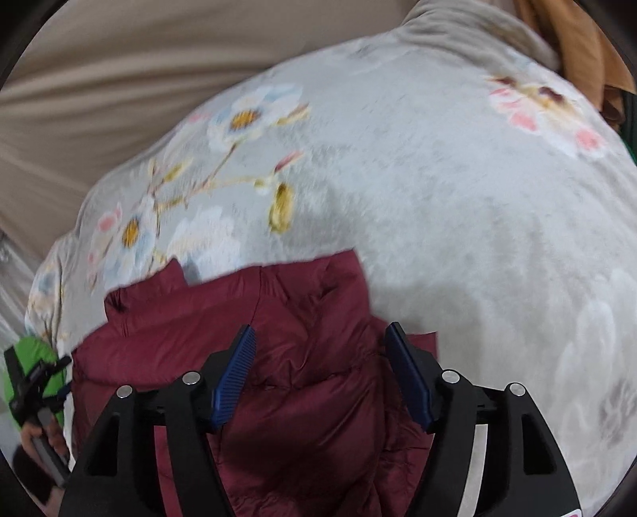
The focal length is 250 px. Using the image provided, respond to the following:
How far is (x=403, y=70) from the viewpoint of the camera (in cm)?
28.7

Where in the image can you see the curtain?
(100, 60)

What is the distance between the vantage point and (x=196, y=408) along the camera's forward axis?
0.064m

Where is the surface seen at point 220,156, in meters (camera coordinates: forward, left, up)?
(0.375, 0.167, 0.188)

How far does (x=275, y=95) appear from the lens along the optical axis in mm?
376

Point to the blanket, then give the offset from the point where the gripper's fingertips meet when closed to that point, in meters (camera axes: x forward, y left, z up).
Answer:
(458, 219), offset (0.051, -0.118, 0.075)

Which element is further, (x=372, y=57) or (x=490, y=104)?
(x=372, y=57)

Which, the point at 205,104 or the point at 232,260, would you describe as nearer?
the point at 232,260

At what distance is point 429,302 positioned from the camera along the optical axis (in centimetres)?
16.5

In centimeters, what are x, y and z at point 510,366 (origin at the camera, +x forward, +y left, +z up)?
(11.7, -13.0, -6.8)

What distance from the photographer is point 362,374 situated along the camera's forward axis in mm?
135

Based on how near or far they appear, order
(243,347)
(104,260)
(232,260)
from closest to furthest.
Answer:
(243,347) < (232,260) < (104,260)

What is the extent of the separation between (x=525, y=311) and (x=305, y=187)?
0.242m

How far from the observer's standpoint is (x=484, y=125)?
0.669ft

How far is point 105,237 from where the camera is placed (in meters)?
0.490

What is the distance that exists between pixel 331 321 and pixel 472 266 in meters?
0.115

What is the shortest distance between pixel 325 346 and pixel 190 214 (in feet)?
1.074

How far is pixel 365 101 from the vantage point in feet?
0.935

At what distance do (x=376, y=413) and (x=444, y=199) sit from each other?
17.9 cm
